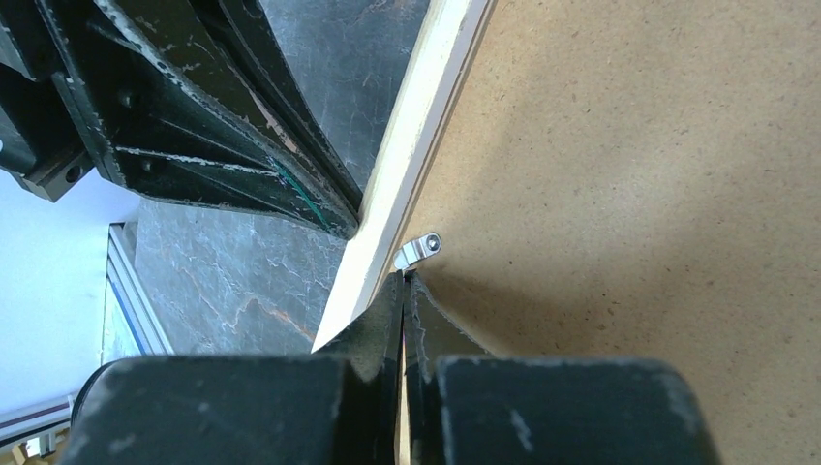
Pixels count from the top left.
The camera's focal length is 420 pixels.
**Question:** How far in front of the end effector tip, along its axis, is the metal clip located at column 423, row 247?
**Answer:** about 0.9 cm

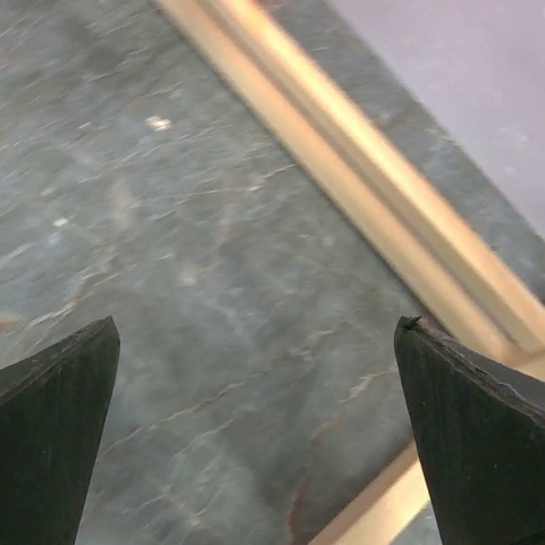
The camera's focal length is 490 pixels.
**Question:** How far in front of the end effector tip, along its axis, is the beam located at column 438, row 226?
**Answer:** about 6.5 cm

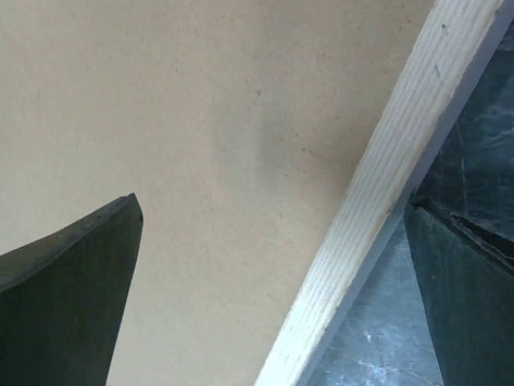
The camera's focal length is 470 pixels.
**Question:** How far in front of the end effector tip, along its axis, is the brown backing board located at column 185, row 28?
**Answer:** about 8.1 cm

